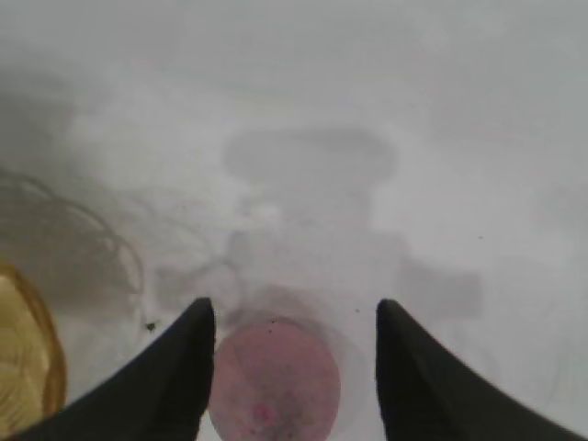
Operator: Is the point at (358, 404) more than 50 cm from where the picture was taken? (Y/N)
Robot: N
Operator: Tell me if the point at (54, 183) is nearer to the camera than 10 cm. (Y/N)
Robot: N
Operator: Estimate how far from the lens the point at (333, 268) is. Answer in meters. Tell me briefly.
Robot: The point at (333, 268) lies at roughly 0.224 m from the camera.
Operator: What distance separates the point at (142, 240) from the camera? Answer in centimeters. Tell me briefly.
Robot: Seen from the camera, the point at (142, 240) lies at a depth of 22.8 cm.
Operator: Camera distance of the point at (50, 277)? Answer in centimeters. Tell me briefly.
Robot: From where the picture was taken, the point at (50, 277) is about 23.0 cm away.
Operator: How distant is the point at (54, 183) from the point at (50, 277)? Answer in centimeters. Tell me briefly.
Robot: The distance separating the point at (50, 277) and the point at (54, 183) is roughly 4.5 cm.
